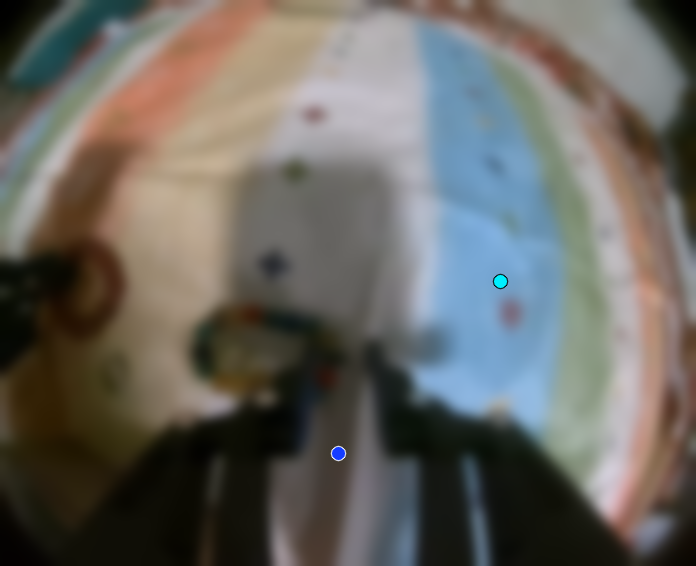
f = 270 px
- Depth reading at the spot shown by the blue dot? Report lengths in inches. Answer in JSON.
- {"result_in": 4.2}
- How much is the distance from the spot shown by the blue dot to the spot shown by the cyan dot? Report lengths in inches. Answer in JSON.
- {"result_in": 5.1}
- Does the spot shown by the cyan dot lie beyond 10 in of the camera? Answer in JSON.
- {"result": false}
